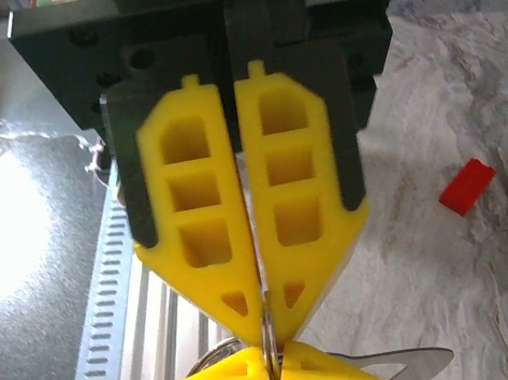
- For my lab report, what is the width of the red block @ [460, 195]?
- About 0.032 m.
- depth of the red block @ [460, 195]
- About 0.446 m.
